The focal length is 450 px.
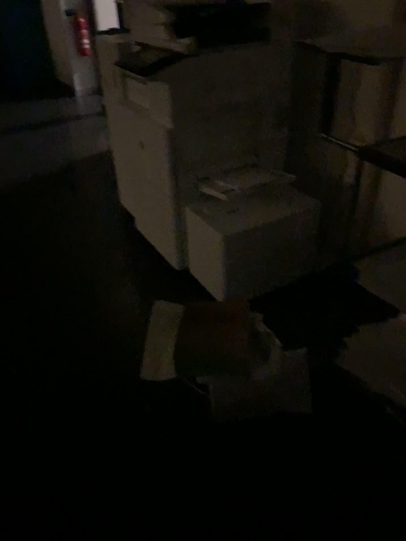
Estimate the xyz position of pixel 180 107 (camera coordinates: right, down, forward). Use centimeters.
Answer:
(-9, -66, 190)

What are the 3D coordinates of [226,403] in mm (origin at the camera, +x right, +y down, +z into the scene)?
(80, 463, 1502)

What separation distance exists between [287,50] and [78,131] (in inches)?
115

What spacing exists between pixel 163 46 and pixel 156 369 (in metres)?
1.34

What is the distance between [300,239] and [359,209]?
1.03 feet

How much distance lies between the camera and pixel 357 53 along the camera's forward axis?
1.78 m

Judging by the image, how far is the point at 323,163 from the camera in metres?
2.24

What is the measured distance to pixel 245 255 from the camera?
1.90m

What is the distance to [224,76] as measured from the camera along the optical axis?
76.2 inches

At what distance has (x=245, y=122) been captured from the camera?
2014 millimetres

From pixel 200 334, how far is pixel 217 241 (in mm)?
526

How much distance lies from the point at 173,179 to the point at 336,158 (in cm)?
79

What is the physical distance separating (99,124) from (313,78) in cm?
298

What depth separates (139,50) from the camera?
215 centimetres

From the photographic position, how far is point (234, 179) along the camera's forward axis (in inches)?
80.0

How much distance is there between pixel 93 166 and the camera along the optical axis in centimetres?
361

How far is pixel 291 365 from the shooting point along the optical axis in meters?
1.70

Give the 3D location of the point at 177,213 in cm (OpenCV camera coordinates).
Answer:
(-11, -24, 208)
